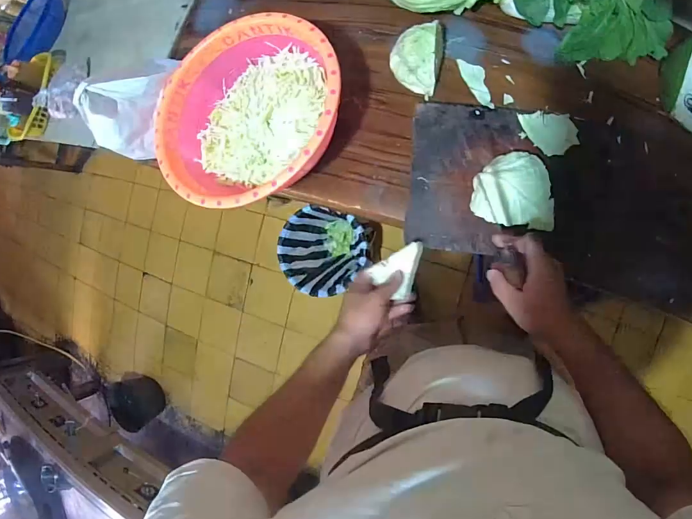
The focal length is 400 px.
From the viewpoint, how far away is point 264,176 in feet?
2.045

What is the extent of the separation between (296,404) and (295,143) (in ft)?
1.276

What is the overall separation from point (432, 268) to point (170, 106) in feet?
3.285

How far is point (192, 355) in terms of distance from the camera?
1.766 metres

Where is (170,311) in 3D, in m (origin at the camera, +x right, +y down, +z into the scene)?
(-0.863, 0.240, 1.784)

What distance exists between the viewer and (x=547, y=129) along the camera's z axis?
1.786 feet

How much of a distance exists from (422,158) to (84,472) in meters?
1.492

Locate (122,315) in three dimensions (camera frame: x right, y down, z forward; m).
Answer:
(-1.247, 0.286, 1.915)

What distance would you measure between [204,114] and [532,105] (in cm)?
57.7

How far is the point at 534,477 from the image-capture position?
20.7 cm

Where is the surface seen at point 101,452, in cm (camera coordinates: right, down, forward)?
(-98.0, 72.5, 118.8)

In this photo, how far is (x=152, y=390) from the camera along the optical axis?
1.889 meters

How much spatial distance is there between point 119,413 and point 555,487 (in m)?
2.252

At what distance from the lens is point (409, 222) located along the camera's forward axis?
2.044 feet

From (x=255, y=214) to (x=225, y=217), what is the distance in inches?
6.49

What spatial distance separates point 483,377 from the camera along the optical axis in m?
0.336

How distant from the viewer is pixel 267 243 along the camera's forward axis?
5.245ft

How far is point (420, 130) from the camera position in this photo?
610 mm
